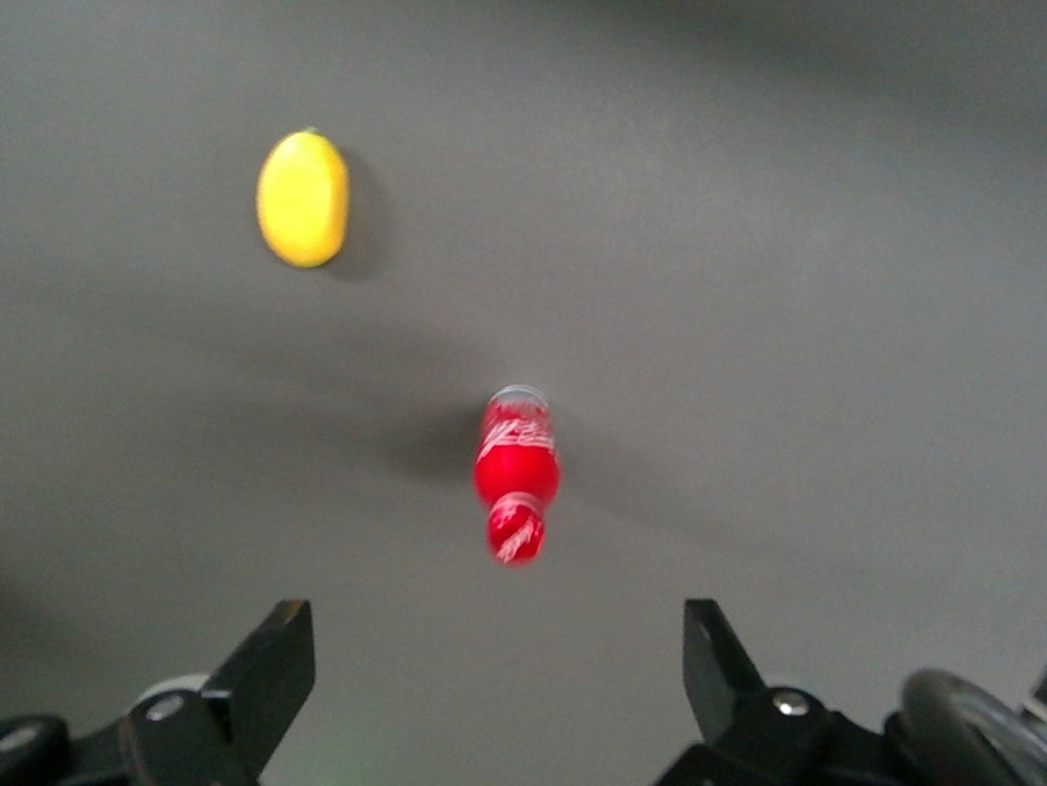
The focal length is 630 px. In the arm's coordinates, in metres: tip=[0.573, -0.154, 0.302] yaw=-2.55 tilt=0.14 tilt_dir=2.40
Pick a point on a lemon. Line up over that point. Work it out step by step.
Lemon: at (303, 180)
Going straight down, the gripper lands at: (503, 356)
Gap right in the image: about -0.117 m
Gap up in the image: about 0.120 m
Image right, in the arm's axes = (cos(yaw), sin(yaw)) = (cos(-2.55), sin(-2.55)) = (-0.830, -0.558)
Image up, in the arm's axes = (-sin(yaw), cos(yaw)) = (0.558, -0.830)
Move = gap right * image right + gap up * image up = -0.117 * (-0.830, -0.558) + 0.120 * (0.558, -0.830) = (0.164, -0.034) m
New position = tip + move = (0.573, -0.154) + (0.164, -0.034) = (0.737, -0.188) m
Length of the move = sqrt(0.164^2 + (-0.034)^2) = 0.167 m
Lined up to begin with (within 0.02 m)? 0.167 >= 0.02, so no
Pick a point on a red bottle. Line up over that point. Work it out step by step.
Red bottle: at (517, 465)
Going straight down, the gripper lands at: (503, 356)
Gap right in the image: about 0.008 m
Gap up in the image: about -0.032 m
Image right, in the arm's axes = (cos(yaw), sin(yaw)) = (cos(-2.55), sin(-2.55)) = (-0.830, -0.558)
Image up, in the arm's axes = (-sin(yaw), cos(yaw)) = (0.558, -0.830)
Move = gap right * image right + gap up * image up = 0.008 * (-0.830, -0.558) + (-0.032) * (0.558, -0.830) = (-0.024, 0.022) m
New position = tip + move = (0.573, -0.154) + (-0.024, 0.022) = (0.549, -0.132) m
Length of the move = sqrt((-0.024)^2 + 0.022^2) = 0.033 m
Lined up to begin with (within 0.02 m)? 0.033 >= 0.02, so no
